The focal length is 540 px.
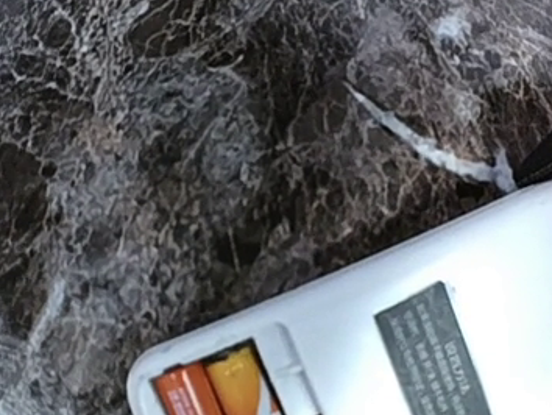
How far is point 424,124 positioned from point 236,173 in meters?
0.050

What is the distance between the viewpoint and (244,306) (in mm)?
116

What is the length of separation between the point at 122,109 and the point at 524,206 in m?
0.094

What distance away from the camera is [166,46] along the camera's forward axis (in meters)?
0.120

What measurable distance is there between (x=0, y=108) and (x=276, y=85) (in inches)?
2.55

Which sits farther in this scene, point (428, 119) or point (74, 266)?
point (428, 119)

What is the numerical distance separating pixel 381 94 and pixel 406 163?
0.060ft

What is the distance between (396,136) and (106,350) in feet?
0.276

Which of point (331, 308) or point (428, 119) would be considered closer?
point (331, 308)

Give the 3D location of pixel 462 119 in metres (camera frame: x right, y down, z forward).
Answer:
(0.049, -0.023, 0.133)

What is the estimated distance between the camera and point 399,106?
0.130 metres

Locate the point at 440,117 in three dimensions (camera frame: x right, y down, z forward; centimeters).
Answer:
(4.2, -2.3, 13.2)

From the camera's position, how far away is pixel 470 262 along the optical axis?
0.108m

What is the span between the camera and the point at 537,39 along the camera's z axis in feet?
0.471

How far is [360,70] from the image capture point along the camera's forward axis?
129 mm

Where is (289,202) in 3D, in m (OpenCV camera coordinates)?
(0.003, -0.001, 0.121)

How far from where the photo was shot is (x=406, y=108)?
13.0 cm

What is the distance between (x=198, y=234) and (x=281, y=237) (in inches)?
0.72

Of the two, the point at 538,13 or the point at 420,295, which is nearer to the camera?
the point at 420,295

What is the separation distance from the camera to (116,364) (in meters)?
0.108

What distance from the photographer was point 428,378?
0.103 meters
